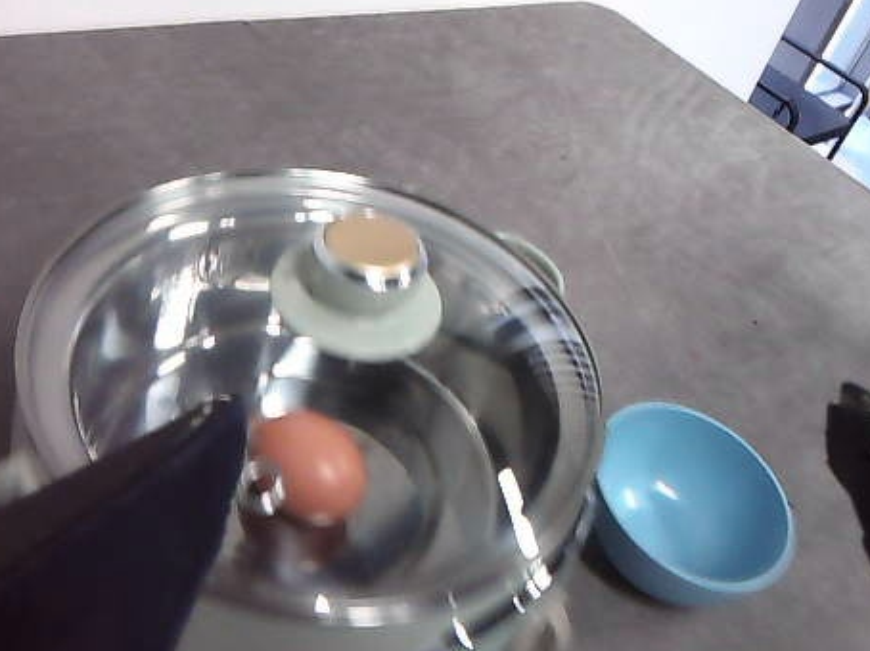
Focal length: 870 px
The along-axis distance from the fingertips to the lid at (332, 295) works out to 198 mm.
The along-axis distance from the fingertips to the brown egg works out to 222 mm.
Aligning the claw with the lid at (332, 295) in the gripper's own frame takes 82 mm to the left and 69 mm down.
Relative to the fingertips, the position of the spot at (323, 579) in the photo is lower.
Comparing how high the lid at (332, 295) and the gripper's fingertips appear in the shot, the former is higher.
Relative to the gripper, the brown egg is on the left.
